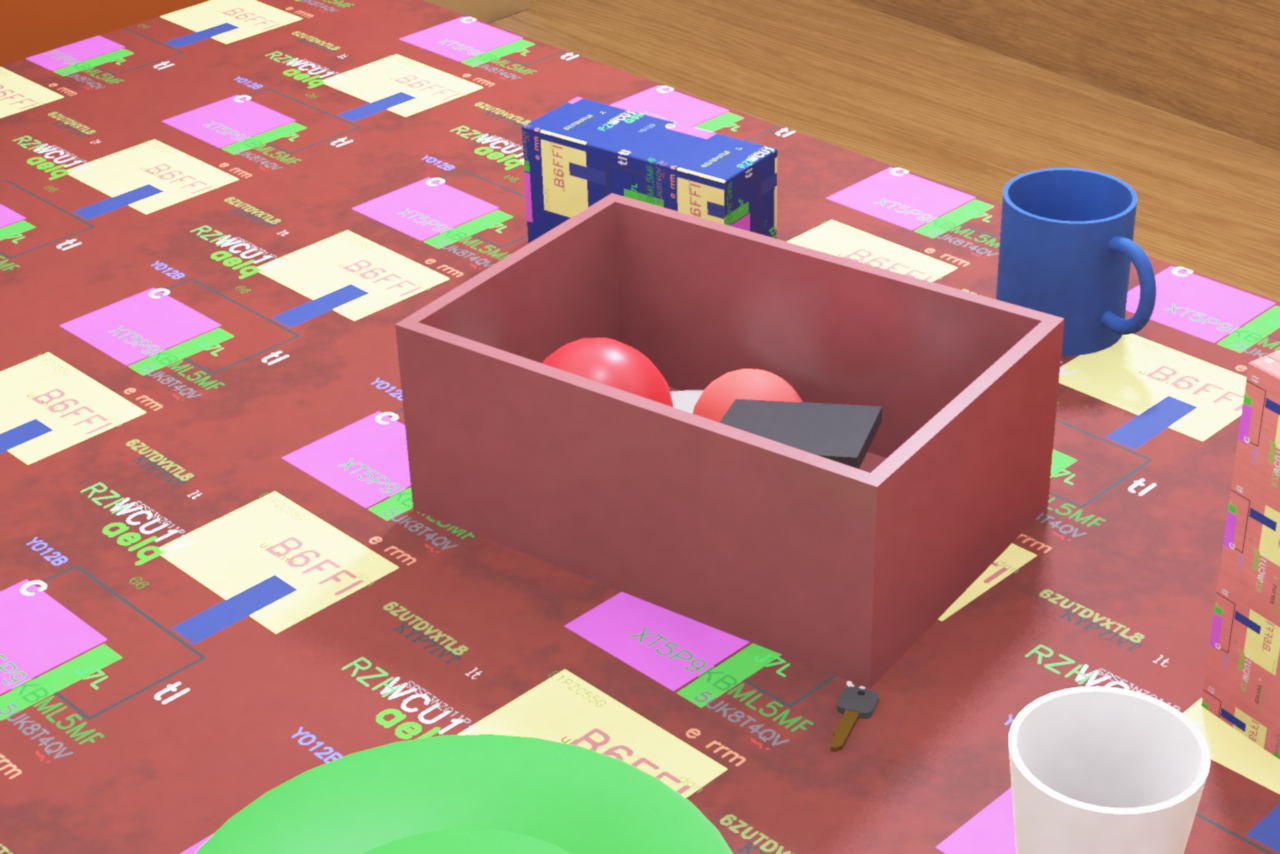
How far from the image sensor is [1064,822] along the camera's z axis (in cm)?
84.4

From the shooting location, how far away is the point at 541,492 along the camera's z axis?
3.769ft

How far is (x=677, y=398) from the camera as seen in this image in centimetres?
127.0

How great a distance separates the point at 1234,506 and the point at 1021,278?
0.382 metres

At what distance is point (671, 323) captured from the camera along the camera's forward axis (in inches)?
51.32

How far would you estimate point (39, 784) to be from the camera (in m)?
1.022

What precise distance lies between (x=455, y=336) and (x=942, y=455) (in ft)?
0.887

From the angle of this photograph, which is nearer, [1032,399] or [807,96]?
[1032,399]

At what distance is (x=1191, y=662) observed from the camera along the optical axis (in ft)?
3.545

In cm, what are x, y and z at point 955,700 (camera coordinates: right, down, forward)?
(15.6, 13.6, 105.9)

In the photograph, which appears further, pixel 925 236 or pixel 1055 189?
pixel 925 236

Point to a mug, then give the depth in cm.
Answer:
(1074, 255), 131.9 cm

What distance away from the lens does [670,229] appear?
50.03 inches

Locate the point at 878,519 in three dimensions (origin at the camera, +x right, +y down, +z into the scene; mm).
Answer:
(114, 44, 1019)

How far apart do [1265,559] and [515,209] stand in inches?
28.74

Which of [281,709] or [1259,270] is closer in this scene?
[281,709]

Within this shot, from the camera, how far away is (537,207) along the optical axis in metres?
1.490

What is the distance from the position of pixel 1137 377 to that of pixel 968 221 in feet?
0.791
